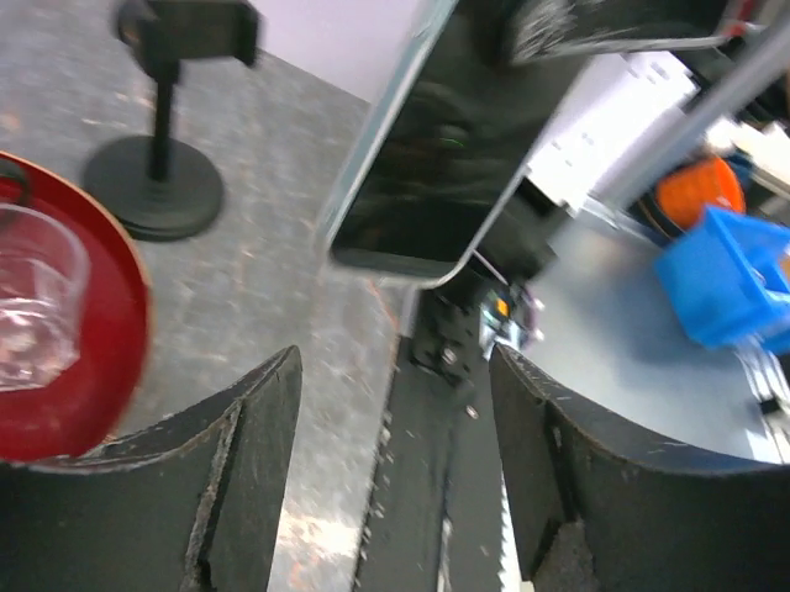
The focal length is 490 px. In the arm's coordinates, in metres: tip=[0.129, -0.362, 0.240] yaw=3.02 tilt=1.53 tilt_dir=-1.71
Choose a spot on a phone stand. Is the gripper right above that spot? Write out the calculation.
Phone stand: pixel (154, 181)
Going straight down, the gripper lands at: (267, 519)
Error right in the image ≈ -0.140 m
Error up in the image ≈ 0.244 m
Image right, in the arm's axes = (cos(yaw), sin(yaw)) = (cos(3.02), sin(3.02)) = (-0.993, 0.121)
Image up, in the arm's axes = (-sin(yaw), cos(yaw)) = (-0.121, -0.993)
Move = error right × image right + error up × image up = -0.140 × (-0.993, 0.121) + 0.244 × (-0.121, -0.993) = (0.109, -0.259) m
New position = tip + move = (0.129, -0.362) + (0.109, -0.259) = (0.238, -0.621) m
Distance to move = √(0.109² + (-0.259)²) = 0.281 m
Lined up (within 0.02 m)? 0.281 ≥ 0.02, so no
